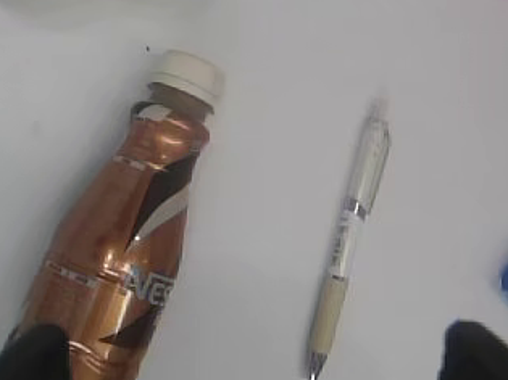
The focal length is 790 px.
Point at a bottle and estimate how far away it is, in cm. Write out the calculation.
Location: (105, 279)
Edges: (69, 212), (180, 257)
Span in the image = √((180 - 69)² + (257 - 212)²) = 120 px
True span ≈ 5.2 cm
Distance = focal length × true span / span in the image = 790 × 5.2 / 120 = 34.2 cm
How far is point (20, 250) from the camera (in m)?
0.373
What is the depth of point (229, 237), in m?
0.396
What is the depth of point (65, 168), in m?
0.378
